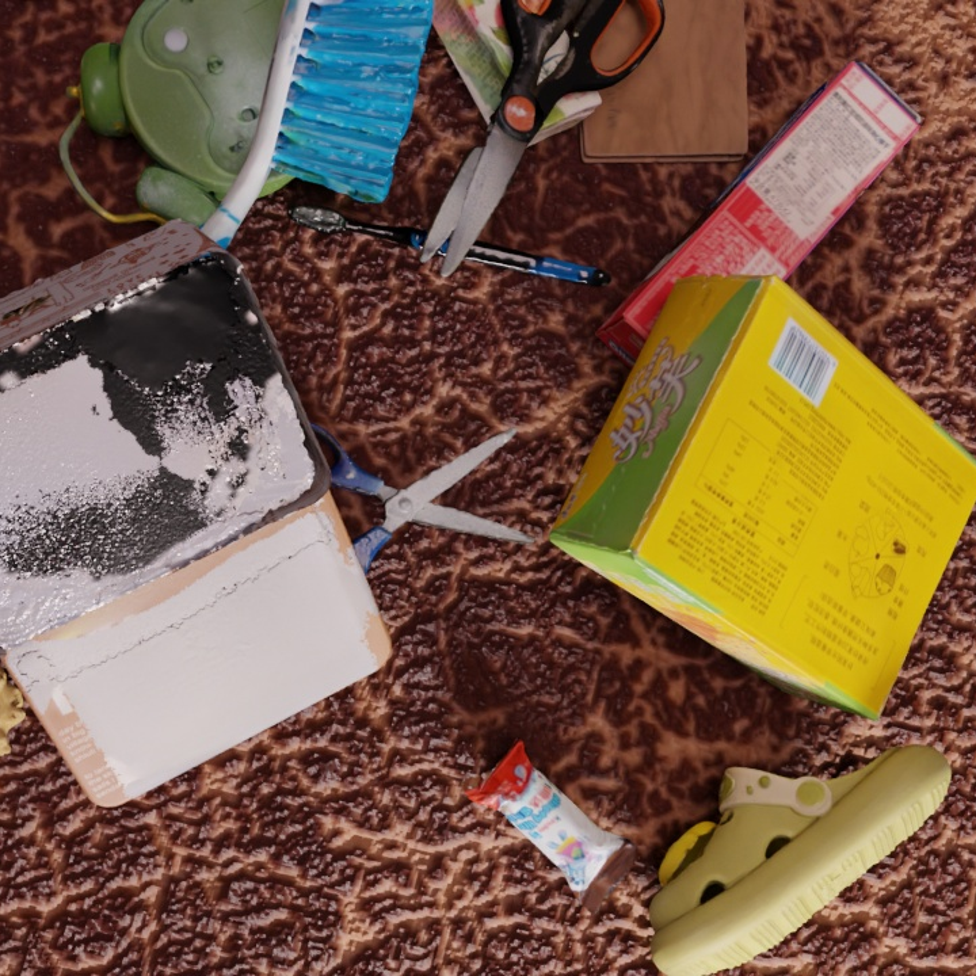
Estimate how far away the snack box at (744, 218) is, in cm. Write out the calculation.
Edge pixels: (883, 81), (629, 361)
Real size ≈ 21.4 cm
Size in the image = sqrt((883 - 629)^2 + (361 - 81)^2) = 378 px
Focal length ≈ 1240 px
Depth = focal length * real size / size in the image = 1240 * 21.4 / 378 = 70.2 cm
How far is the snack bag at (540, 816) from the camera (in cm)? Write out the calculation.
Edge pixels: (494, 769), (617, 884)
Real size ≈ 9.2 cm
Size in the image = sqrt((617 - 494)^2 + (884 - 769)^2) = 168 px
Depth = focal length * real size / size in the image = 1240 * 9.2 / 168 = 67.9 cm
